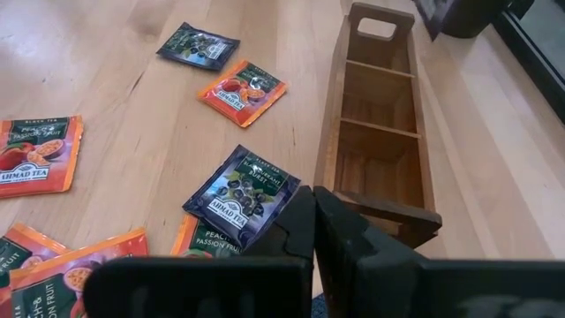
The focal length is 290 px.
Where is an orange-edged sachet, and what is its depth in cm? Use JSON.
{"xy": [245, 91], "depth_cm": 30.1}
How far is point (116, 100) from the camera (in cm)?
28.2
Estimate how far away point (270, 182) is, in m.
0.245
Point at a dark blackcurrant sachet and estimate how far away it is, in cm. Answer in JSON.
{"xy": [240, 200], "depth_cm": 23.1}
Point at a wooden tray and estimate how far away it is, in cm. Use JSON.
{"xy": [373, 166], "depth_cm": 26.1}
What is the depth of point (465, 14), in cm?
38.7
